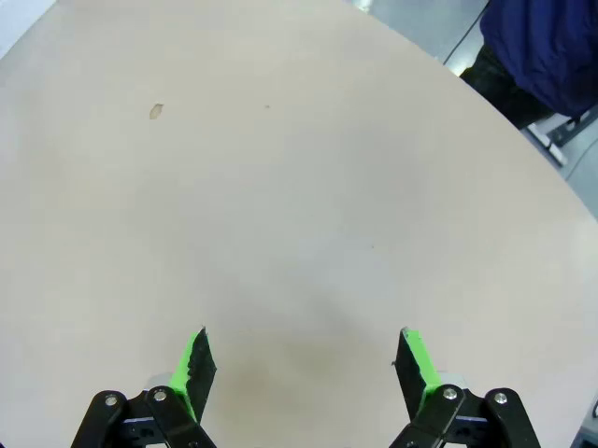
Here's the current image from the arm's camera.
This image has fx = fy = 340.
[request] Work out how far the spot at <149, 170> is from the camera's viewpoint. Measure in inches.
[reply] 9.9in
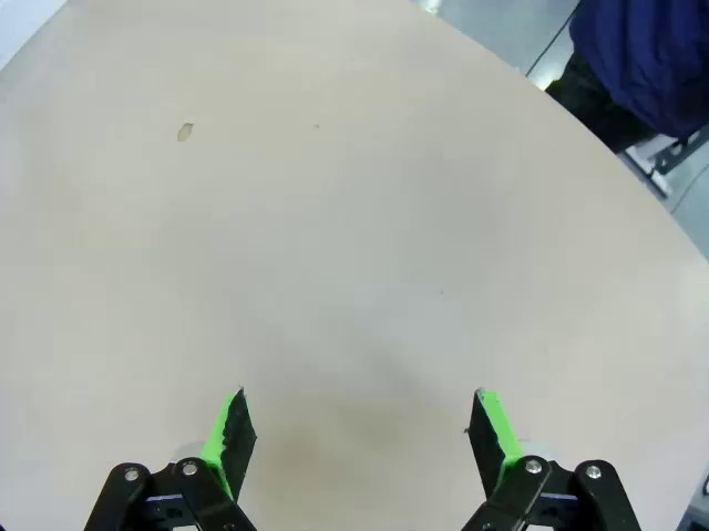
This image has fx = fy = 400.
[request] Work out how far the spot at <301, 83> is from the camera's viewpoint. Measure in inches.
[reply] 11.1in
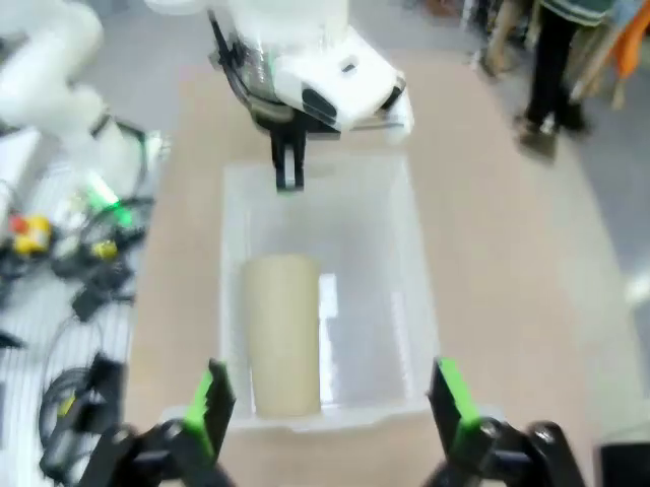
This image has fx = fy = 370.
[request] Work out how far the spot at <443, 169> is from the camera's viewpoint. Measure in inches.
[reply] 20.6in
